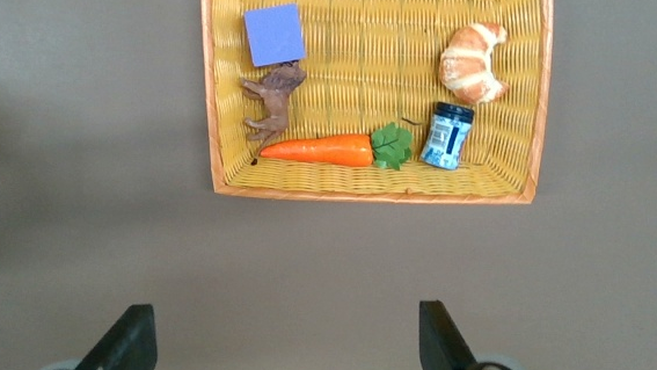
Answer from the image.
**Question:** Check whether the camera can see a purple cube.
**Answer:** Yes.

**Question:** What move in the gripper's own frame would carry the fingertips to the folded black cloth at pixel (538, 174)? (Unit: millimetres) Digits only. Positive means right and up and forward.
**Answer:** No folded black cloth in this image.

